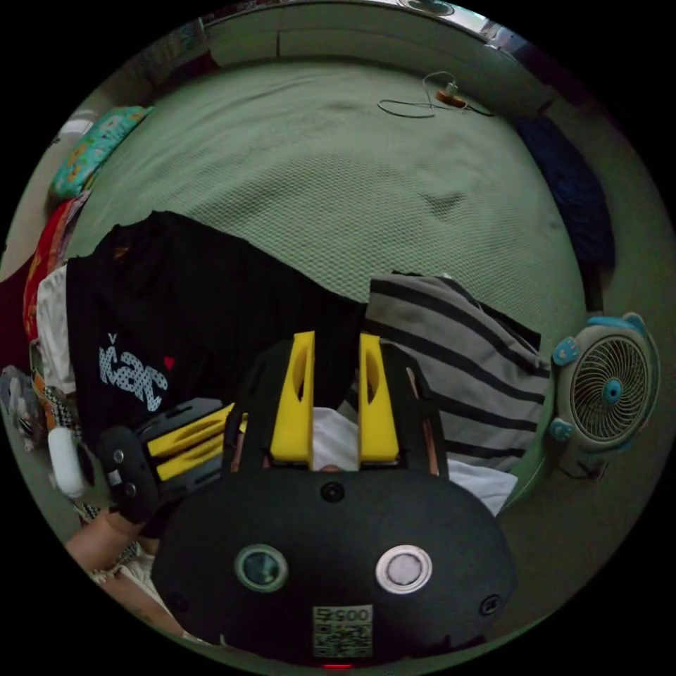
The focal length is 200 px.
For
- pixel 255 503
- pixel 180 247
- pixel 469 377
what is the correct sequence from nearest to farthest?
1. pixel 255 503
2. pixel 469 377
3. pixel 180 247

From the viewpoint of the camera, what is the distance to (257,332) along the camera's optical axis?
25.5 cm

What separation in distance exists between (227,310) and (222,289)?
1.25 inches

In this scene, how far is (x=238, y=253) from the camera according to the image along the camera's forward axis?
0.821 ft

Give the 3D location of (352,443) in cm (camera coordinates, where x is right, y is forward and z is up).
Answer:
(1.0, 16.5, -9.1)

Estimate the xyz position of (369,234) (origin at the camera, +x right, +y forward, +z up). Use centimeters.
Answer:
(4.2, 26.9, 16.1)

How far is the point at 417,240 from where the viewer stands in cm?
27.6

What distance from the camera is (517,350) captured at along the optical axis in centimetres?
18.8

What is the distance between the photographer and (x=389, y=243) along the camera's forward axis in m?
0.271

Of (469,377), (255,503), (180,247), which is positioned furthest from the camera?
(180,247)

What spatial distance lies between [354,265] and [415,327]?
14.6 cm

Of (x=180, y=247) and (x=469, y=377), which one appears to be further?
(x=180, y=247)

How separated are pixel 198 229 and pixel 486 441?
503 mm

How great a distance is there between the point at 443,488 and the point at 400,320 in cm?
14.2

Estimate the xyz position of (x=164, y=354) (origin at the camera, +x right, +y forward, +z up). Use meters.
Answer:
(-0.287, 0.244, -0.019)

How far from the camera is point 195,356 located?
251mm

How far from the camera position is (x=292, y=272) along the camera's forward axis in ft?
0.847

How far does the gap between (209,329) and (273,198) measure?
0.763 feet

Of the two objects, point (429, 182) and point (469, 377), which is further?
point (429, 182)

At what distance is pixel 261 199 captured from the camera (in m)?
0.260

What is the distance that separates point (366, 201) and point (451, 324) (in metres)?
0.246

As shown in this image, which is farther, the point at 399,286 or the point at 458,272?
the point at 458,272

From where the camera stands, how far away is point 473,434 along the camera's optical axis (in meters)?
0.171
